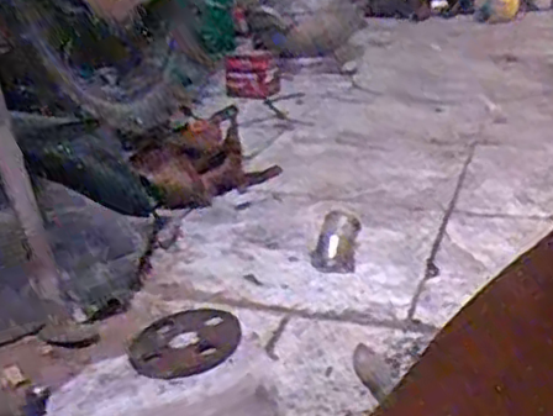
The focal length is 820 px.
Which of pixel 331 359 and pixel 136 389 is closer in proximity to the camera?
pixel 136 389

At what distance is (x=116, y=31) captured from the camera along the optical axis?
116.6 cm

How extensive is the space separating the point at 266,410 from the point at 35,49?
0.689 metres

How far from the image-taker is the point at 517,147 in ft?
4.247

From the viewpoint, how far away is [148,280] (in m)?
0.809

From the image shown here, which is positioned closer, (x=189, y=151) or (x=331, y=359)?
(x=331, y=359)

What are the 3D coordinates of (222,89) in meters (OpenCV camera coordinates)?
(-0.105, -0.230, 1.601)

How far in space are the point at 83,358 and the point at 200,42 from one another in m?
0.863

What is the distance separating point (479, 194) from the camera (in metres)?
1.063

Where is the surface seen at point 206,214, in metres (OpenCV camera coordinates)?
(-0.086, 0.008, 1.011)

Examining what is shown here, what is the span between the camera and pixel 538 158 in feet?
4.011

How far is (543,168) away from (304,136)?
378mm

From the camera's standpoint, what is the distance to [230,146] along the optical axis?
3.723ft

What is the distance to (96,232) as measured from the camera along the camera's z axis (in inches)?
32.62

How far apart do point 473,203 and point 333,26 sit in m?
1.138

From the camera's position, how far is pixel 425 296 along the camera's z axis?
784 mm

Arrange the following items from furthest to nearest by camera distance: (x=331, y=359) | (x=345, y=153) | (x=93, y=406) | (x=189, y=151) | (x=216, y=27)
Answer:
1. (x=216, y=27)
2. (x=345, y=153)
3. (x=189, y=151)
4. (x=331, y=359)
5. (x=93, y=406)

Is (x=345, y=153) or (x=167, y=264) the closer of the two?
(x=167, y=264)

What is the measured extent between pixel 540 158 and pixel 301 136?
36.9 centimetres

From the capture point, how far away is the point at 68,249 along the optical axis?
30.62 inches

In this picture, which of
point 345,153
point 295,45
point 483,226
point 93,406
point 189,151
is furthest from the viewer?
point 295,45

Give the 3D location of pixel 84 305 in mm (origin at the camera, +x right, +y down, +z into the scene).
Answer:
(-170, 86, 719)

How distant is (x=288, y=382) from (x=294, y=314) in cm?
11.6
